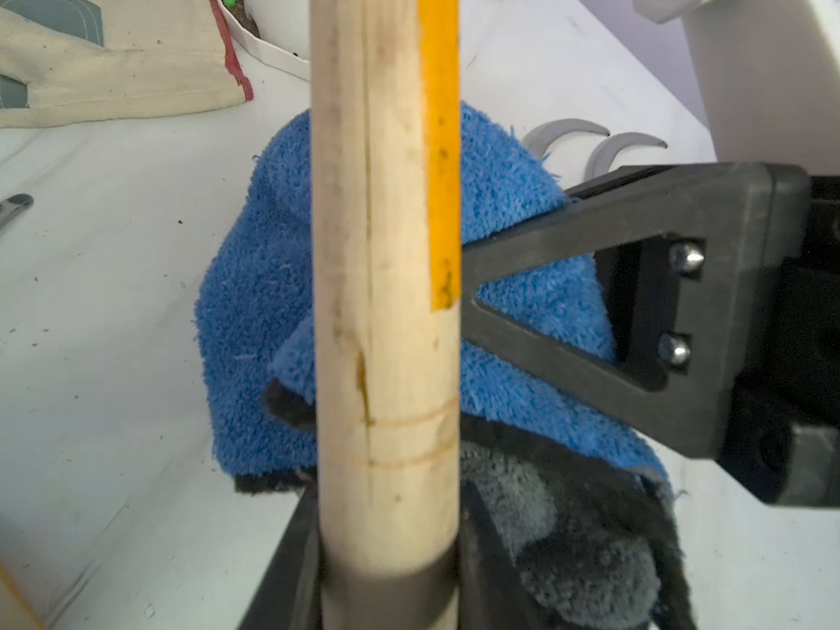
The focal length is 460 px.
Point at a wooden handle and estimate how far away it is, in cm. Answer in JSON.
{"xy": [386, 68], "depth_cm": 5.9}
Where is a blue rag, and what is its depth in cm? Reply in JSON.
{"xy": [255, 297], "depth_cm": 13.3}
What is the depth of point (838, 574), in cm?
28.2
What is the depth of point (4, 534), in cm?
18.1
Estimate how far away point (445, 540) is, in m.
0.072
